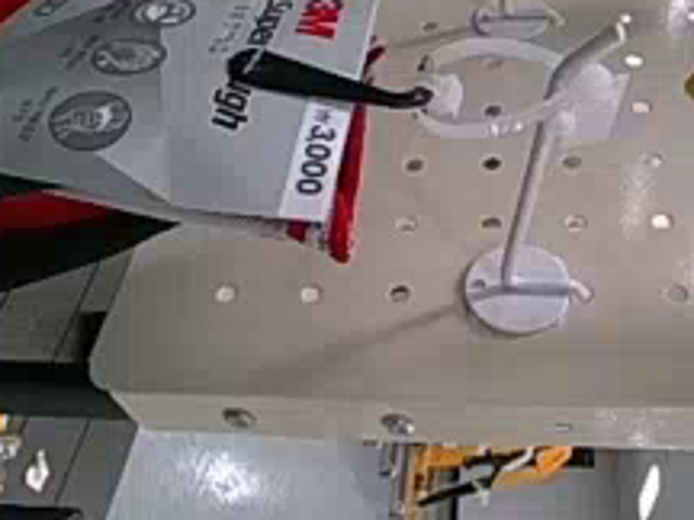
- Between the surface at (361, 415) and the surface at (322, 30), what's closest to the camera?
- The surface at (322, 30).
- What depth would a depth sensor at the camera report for the surface at (33, 78)?
- The depth is 15.3 centimetres.
- In this picture, how far from the camera is the surface at (94, 511)?
- Depth: 70.6 centimetres.
- Could you check if the surface at (335, 309) is closer to the camera than 40 centimetres? Yes or no?
- Yes
- need distance the surface at (33, 78) to the surface at (361, 415)
- Just about 12.5 centimetres.
- What is the distance between the camera and the surface at (608, 309)?
- Looks like 20.7 centimetres.
